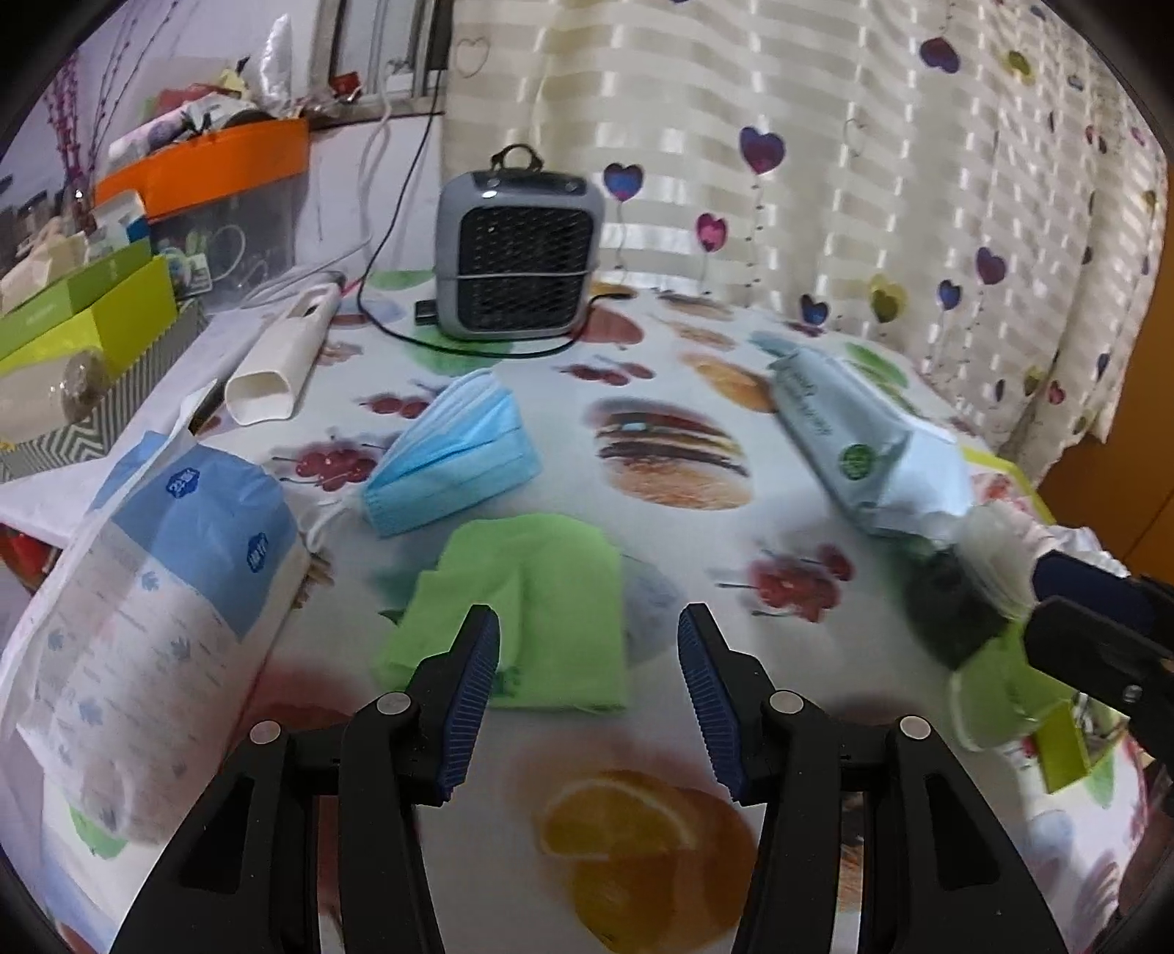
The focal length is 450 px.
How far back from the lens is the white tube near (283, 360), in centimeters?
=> It's about 21.7 centimeters away.
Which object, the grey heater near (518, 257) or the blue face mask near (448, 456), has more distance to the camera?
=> The grey heater sits farther back.
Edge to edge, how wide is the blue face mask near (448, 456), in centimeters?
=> Roughly 4.7 centimeters.
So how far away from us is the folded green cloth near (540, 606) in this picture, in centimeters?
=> Approximately 16.4 centimeters.
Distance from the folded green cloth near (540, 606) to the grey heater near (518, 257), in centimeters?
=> About 23.5 centimeters, straight-line.
